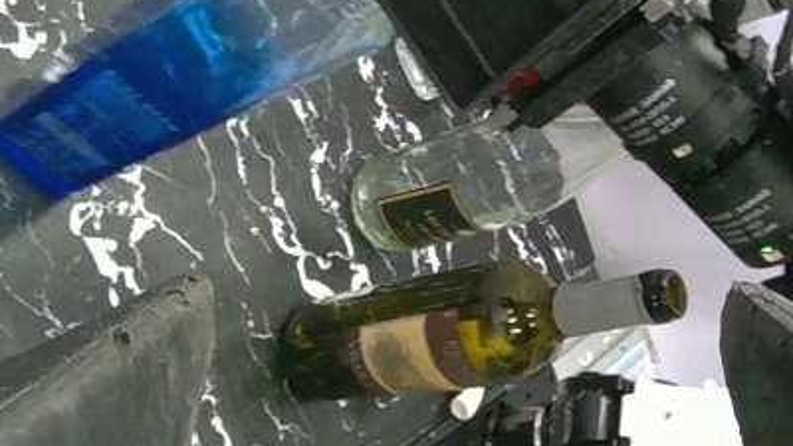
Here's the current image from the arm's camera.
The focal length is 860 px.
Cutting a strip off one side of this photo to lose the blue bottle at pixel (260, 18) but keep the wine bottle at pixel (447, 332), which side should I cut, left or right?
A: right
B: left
B: left
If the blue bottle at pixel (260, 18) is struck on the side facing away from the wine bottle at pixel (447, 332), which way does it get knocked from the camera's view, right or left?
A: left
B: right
B: right
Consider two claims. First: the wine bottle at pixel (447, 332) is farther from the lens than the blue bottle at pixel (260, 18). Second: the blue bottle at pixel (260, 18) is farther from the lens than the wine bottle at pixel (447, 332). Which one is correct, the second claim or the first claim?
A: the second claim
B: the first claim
B: the first claim
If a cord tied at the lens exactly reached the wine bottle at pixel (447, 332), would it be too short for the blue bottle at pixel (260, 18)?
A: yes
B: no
B: no
